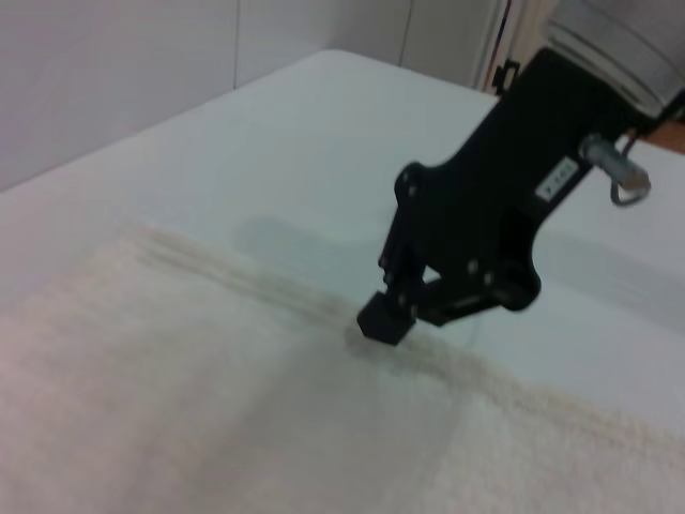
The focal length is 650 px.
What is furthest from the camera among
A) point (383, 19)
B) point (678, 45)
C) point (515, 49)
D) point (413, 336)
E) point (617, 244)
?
point (515, 49)

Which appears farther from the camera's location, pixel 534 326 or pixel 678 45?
pixel 534 326

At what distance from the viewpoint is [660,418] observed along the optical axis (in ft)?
1.022

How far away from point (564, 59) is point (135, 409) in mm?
217

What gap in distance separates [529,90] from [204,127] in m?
0.304

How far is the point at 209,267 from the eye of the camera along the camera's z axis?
351mm

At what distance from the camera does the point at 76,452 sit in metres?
0.251

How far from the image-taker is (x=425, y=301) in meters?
0.280

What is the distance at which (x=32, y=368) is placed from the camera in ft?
0.922

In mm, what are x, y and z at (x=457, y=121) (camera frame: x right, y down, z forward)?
(108, -122, 578)

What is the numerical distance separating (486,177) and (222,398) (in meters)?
0.145

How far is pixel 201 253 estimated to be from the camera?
1.169 ft

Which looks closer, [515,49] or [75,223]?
[75,223]

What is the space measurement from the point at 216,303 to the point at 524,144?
0.169 m

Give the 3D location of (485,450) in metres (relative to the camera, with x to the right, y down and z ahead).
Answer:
(0.064, 0.081, 0.279)

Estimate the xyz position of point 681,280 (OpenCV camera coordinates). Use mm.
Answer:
(218, 13, 415)

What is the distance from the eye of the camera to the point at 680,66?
0.756ft

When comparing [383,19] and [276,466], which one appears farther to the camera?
[383,19]

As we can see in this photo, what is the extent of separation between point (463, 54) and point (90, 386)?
40.36 inches

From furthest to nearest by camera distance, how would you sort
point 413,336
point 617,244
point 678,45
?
point 617,244 → point 413,336 → point 678,45

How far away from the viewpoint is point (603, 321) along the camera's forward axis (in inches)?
14.51

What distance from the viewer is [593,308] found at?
37.7cm

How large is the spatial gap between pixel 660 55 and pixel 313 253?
209 millimetres
